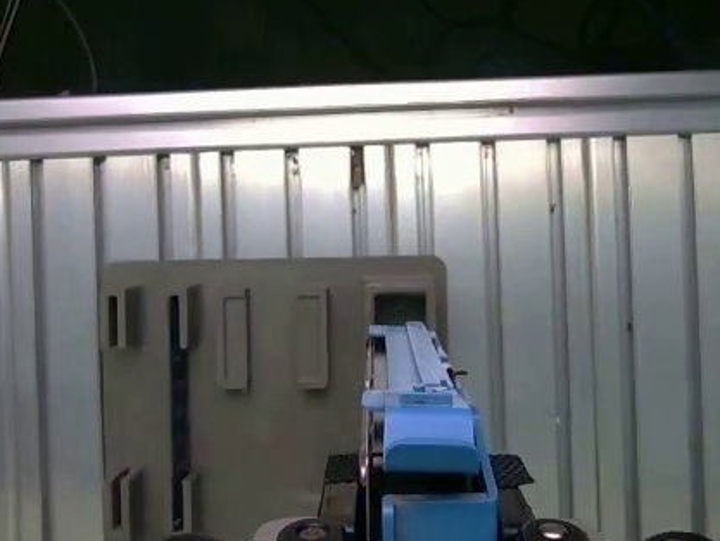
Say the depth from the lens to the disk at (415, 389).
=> The distance between the camera and the disk at (415, 389) comes out to 0.162 m.
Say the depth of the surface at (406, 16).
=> The distance between the camera and the surface at (406, 16) comes out to 1.215 m.
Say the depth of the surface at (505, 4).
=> The distance between the camera and the surface at (505, 4) comes out to 1.205 m.
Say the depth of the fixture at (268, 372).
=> The distance between the camera and the fixture at (268, 372) comes out to 0.413 m.
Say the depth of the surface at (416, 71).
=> The distance between the camera and the surface at (416, 71) comes out to 1.223 m.
